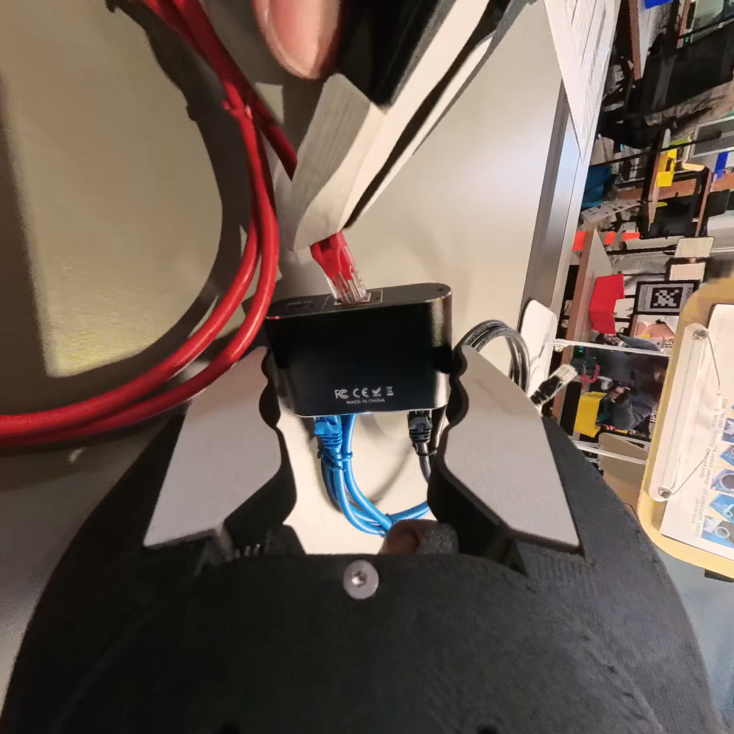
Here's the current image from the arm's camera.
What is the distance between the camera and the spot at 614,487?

about 1.61 m

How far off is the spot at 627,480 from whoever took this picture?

about 1.50 m

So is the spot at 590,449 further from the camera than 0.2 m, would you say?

yes

